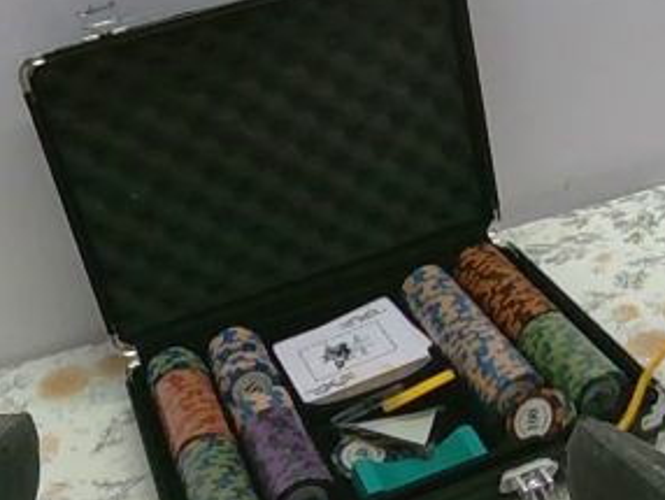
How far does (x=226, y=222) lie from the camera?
25.23 inches

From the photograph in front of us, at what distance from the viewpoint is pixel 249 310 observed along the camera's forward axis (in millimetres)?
652

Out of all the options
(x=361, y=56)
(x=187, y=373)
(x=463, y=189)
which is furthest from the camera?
(x=463, y=189)

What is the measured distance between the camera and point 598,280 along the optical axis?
2.257ft

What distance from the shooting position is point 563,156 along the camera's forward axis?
771mm

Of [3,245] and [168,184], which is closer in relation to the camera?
[168,184]

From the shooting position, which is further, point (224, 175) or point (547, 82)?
point (547, 82)

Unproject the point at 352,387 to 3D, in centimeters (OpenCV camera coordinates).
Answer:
(1.3, 8.9, 58.8)

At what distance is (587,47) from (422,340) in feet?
0.926

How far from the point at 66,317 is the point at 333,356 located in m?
0.231

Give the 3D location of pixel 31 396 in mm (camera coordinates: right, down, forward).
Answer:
(-225, 110, 670)

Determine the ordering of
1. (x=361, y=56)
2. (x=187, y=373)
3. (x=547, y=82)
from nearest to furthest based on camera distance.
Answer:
(x=187, y=373), (x=361, y=56), (x=547, y=82)

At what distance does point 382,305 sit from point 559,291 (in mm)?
122

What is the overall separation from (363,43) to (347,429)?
26.1 cm

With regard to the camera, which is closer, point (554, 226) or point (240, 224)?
point (240, 224)

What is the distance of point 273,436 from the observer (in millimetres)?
532

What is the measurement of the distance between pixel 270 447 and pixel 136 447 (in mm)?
130

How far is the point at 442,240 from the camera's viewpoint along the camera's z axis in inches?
26.99

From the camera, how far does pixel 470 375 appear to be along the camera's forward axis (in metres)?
0.567

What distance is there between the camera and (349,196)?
66.3 cm

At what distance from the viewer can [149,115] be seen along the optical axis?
0.603m

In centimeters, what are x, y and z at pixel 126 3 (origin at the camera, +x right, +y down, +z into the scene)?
(-13.7, -16.2, 61.7)

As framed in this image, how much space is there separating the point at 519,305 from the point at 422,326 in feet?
0.231
